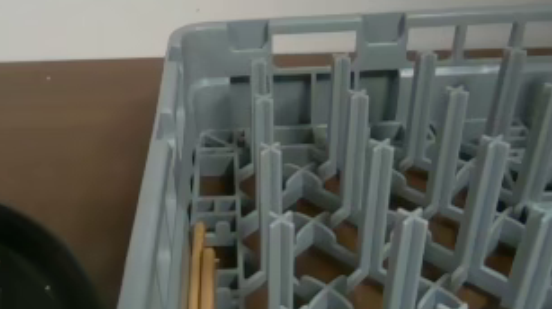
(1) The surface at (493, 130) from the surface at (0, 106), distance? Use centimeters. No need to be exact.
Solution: 42 cm
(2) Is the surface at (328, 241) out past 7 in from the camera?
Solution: Yep
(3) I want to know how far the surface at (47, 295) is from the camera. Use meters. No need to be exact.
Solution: 0.32 m
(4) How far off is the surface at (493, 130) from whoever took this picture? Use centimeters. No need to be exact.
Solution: 45 cm
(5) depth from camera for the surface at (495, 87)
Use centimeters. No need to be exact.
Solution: 46 cm
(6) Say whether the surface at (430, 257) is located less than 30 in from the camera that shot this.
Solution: Yep
